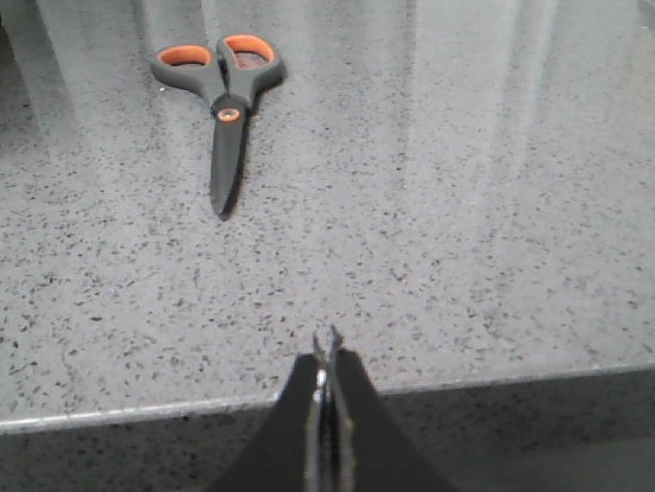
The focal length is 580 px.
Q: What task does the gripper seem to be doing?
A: The gripper seems to be approaching the counter, perhaps to pick up the scissors.
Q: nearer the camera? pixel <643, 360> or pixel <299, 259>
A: pixel <643, 360>
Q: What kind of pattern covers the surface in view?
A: The surface is covered in small dark speckles on a pale grey background.
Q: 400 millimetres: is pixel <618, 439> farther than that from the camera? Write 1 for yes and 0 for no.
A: 0
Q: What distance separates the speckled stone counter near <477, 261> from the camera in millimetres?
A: 213
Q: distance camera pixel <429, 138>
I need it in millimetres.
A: 291
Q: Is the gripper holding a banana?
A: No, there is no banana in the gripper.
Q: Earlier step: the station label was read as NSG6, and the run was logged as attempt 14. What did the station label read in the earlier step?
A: The station label read NSG6.
